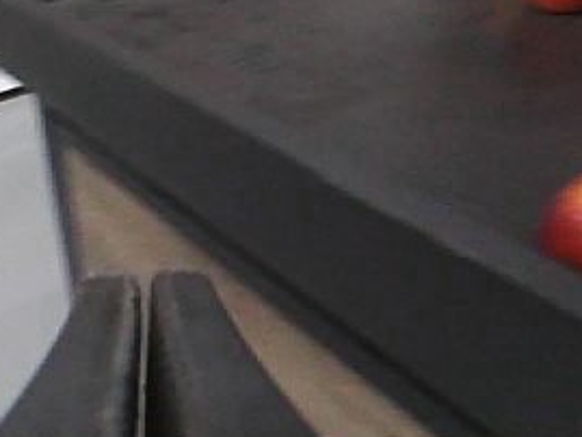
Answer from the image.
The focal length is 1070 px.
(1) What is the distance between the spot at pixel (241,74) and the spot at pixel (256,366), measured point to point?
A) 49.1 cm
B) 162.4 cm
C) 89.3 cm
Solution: C
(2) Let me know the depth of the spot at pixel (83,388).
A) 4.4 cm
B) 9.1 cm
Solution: B
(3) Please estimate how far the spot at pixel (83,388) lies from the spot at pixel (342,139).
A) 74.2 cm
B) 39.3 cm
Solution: A
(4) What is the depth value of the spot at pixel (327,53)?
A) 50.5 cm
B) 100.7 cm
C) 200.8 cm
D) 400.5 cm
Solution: B
